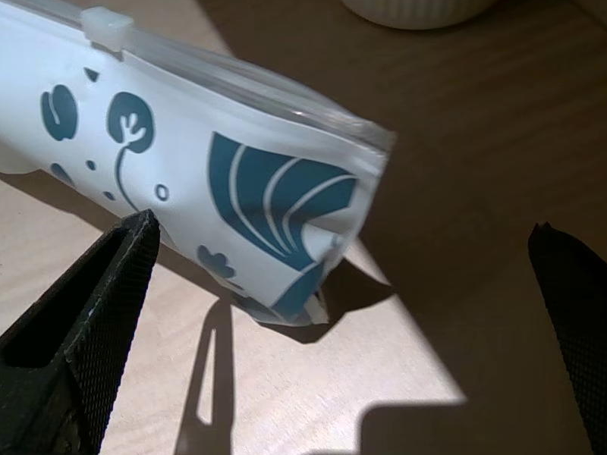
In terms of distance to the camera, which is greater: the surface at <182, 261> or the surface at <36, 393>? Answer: the surface at <182, 261>
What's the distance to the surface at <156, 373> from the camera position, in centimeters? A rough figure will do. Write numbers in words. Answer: seventeen centimetres
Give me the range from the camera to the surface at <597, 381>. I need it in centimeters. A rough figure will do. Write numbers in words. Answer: nine centimetres
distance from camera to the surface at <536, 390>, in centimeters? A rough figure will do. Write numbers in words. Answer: fifteen centimetres
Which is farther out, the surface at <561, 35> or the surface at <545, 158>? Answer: the surface at <561, 35>
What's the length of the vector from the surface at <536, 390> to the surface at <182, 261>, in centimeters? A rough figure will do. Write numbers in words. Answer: thirteen centimetres
